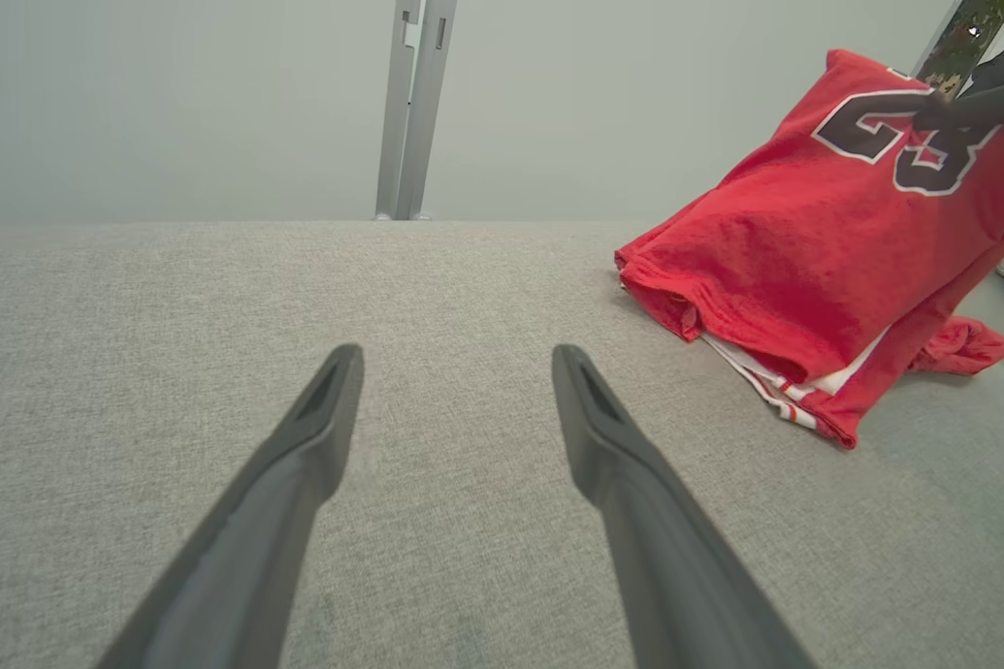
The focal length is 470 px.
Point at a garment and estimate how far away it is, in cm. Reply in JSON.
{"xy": [767, 272], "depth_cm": 28.6}
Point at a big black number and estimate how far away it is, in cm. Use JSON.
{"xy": [862, 137], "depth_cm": 27.0}
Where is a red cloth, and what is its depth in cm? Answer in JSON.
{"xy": [966, 347], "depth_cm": 34.5}
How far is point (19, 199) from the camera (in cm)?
50.6
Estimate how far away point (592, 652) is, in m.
0.150
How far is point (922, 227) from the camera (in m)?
0.254
